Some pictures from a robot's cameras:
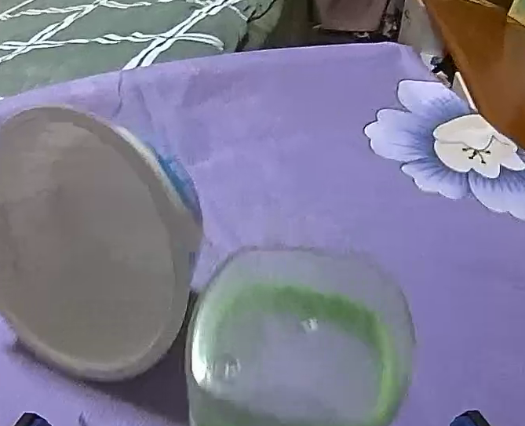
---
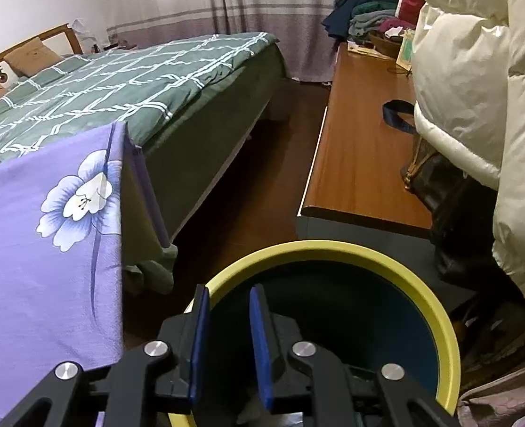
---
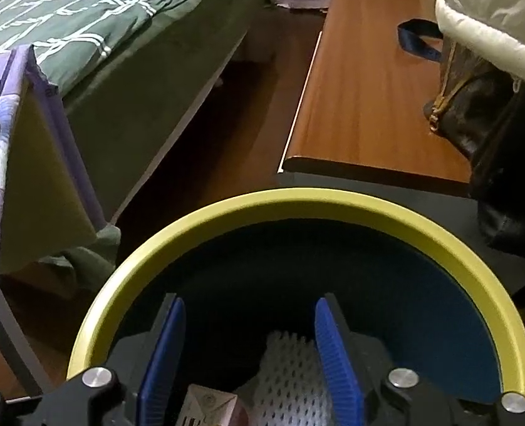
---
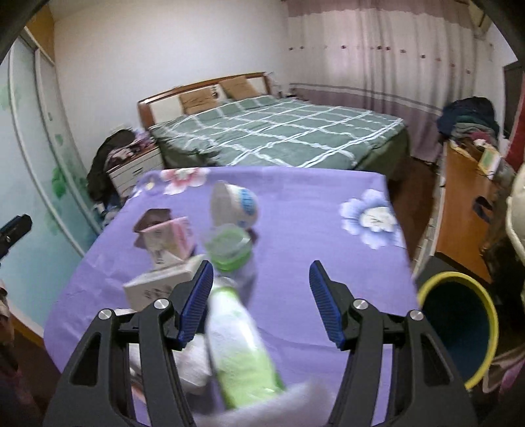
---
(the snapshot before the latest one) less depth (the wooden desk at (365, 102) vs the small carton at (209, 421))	the small carton
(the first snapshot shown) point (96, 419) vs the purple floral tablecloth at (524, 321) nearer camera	point (96, 419)
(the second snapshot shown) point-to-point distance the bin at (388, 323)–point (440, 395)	0.101 m
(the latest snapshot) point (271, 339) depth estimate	0.193 m
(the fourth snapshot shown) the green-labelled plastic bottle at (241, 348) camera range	0.144 m
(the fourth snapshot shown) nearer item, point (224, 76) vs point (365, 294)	point (365, 294)
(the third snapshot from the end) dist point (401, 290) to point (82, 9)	3.598 m
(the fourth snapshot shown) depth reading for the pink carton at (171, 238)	0.206 m
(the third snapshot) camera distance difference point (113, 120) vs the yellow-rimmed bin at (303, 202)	0.580 m
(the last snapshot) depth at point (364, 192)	0.357 m
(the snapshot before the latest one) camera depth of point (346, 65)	0.634 m
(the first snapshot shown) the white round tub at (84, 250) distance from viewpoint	0.145 m
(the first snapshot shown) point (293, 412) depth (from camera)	0.088 m
